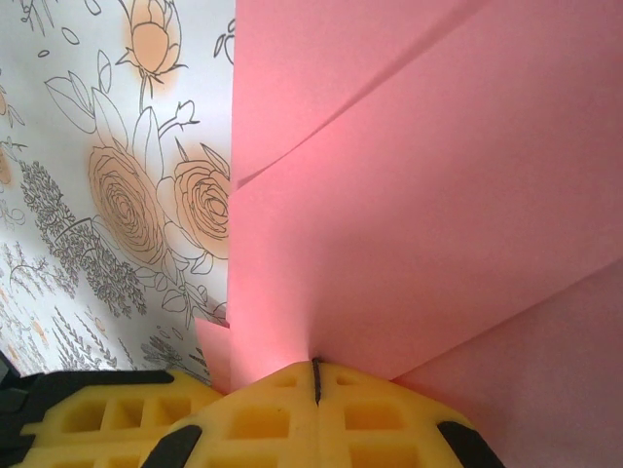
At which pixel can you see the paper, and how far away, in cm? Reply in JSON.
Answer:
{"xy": [438, 195], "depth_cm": 5.8}

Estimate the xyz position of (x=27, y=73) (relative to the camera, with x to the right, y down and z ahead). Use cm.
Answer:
(-9.1, -5.1, 11.9)

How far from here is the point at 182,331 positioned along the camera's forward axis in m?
0.129

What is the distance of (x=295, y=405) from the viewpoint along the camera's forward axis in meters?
0.069

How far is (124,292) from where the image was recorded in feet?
0.477

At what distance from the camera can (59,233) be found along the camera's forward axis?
0.161 metres

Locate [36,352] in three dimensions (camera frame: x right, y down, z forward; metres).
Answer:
(-0.225, 0.096, 0.304)

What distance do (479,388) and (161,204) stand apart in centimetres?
8.9

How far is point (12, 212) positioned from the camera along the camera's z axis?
0.189 m

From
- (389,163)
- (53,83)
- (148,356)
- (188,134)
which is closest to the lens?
(389,163)

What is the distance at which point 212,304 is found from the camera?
0.110 metres

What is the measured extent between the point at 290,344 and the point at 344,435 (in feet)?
0.120

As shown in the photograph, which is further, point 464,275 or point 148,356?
point 148,356

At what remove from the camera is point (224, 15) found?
0.067m

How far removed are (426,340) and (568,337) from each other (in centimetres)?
2.2

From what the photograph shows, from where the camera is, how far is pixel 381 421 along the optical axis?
7.1 centimetres

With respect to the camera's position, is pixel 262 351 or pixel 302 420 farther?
pixel 262 351
